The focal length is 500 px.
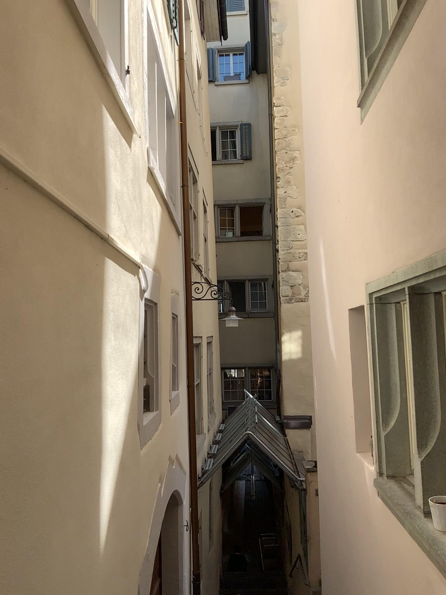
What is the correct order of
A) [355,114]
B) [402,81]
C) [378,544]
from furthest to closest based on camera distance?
[355,114] → [378,544] → [402,81]

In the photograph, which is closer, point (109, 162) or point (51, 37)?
point (51, 37)

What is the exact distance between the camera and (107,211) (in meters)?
2.69

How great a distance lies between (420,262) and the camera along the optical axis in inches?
94.5

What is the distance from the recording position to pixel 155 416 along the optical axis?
167 inches

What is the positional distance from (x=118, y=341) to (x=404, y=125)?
200 cm

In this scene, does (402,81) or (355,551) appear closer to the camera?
(402,81)

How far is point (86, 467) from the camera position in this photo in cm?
229

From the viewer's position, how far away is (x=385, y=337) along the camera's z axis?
3162mm

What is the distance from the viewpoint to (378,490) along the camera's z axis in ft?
11.0

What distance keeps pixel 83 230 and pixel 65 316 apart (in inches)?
18.2

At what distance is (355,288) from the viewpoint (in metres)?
3.88

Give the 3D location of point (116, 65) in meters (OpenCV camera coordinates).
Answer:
(-0.70, -1.49, 3.21)

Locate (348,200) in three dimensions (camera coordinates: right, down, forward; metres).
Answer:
(1.01, -0.78, 4.01)

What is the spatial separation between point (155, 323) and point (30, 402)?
9.42 ft

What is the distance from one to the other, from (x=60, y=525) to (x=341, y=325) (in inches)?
130

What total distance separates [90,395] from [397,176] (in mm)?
1989

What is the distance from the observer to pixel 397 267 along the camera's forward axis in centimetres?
277

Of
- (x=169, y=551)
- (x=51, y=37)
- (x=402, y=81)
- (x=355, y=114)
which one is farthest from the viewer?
(x=169, y=551)

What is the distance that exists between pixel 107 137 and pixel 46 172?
103cm

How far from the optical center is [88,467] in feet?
7.64

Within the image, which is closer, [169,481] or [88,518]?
[88,518]

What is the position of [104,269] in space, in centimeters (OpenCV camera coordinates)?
(-65, -14, 271)
